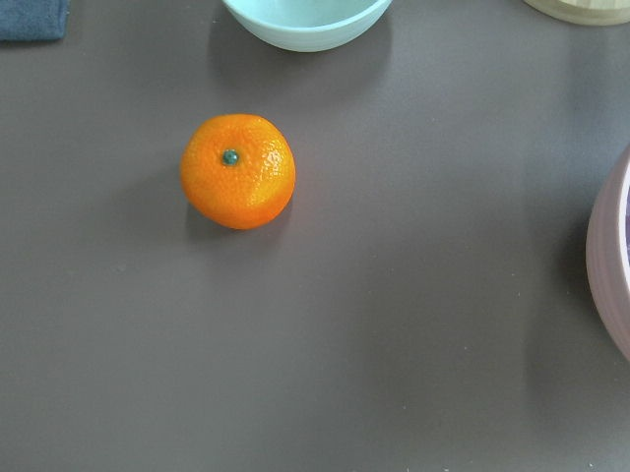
1. The spot at [459, 193] is how far from the camera, in meters? Return JSON.
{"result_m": 0.311}
2. How much distance lies between the spot at [149, 102] and the spot at [346, 388], point to point, in meters? Return JSON.
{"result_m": 0.249}
3. Report the depth value at the spot at [149, 102]. Give it in meters. Return JSON.
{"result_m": 0.339}
